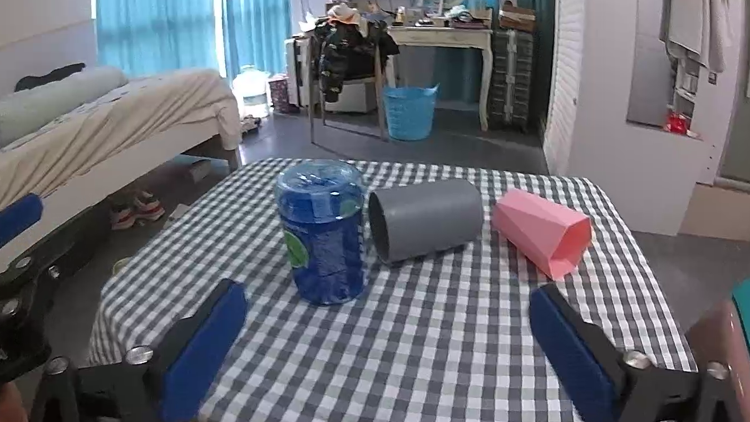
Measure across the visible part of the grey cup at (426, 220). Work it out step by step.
True size: about 6.9 cm
Endpoints: (421, 183), (432, 254)
Apparent size = sqrt((432 - 421)^2 + (254 - 183)^2) = 72 px
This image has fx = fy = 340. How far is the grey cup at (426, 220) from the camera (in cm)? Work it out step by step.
Depth = focal length * true size / apparent size = 340 * 6.9 / 72 = 32.6 cm
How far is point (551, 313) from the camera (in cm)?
9.0
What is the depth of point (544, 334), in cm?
9.1
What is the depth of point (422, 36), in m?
2.242
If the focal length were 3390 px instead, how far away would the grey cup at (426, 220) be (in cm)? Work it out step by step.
Depth = focal length * true size / apparent size = 3390 * 6.9 / 72 = 324.9 cm
